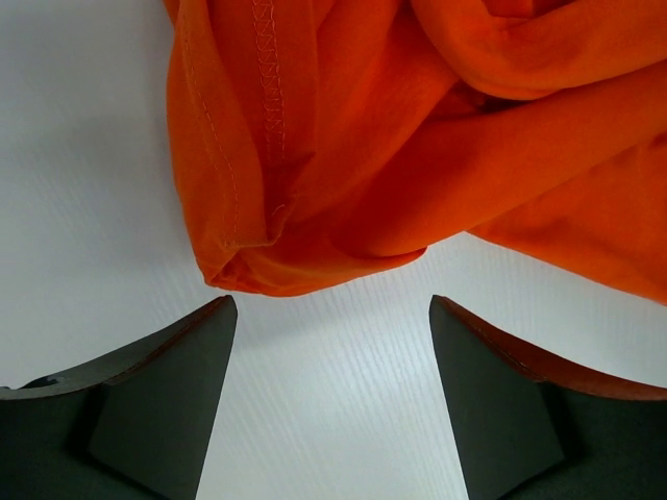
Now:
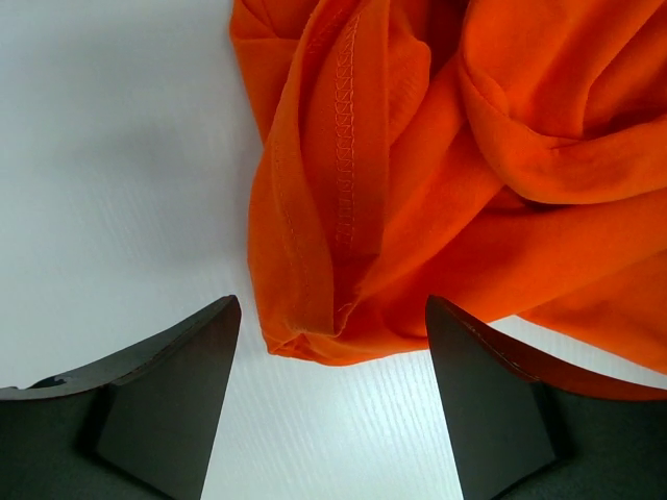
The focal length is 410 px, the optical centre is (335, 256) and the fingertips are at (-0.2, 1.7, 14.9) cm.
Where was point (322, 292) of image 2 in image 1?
[251, 196]
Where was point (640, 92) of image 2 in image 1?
out of view
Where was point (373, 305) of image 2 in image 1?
[320, 225]
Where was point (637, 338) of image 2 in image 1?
[595, 252]
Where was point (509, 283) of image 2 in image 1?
[461, 194]
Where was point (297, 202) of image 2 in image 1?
[214, 89]
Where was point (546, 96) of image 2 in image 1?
out of view
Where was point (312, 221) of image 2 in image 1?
[231, 110]
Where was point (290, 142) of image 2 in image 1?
[197, 9]
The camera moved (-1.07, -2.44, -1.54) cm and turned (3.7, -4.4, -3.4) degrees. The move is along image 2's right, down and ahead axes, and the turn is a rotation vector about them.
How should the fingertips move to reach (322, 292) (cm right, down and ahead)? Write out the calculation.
Same point in image 1: (251, 196)
Lens distortion: small
Corrected for the turn = (251, 196) rotated by (-3.7, 4.4, 3.4) degrees = (287, 220)
Disparity in y = 220 - 292 = -72 px
Pixels from centre = 220 - 256 = -36 px
Depth = (focal length * move down - pixels from centre * move ahead) / disparity = (410 * (-2.44) - (-36) * (-1.54)) / (-72) = (-1000.4 - 55.44) / (-72) = -1055.84 / (-72) = 14.7 cm
Right of the camera = (x - centre x) * depth / focal length = (322 - 335) * 14.7 / 410 = -0.5 cm
Down from the camera = (y - centre y) * depth / focal length = (292 - 256) * 14.7 / 410 = 1.3 cm
From the fingertips = (right, down, depth) - fingertips = (-0.5, 1.3, 14.7) - (-0.2, 1.7, 14.9) = (-0.3, -0.4, -0.2) cm
Between the fingers? yes
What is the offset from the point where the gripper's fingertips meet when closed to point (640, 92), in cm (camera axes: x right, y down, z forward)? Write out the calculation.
Same point in image 1: out of view, so can't triangulate
Depth by eye ~ 14.7 cm
Right of the camera ~ 11.1 cm
Down from the camera ~ -6.0 cm
From the fingertips = (right, down, depth) - fingertips = (11.1, -6.0, 14.7) - (-0.2, 1.7, 14.9) = (11.3, -7.7, -0.2) cm
Between the fingers? no
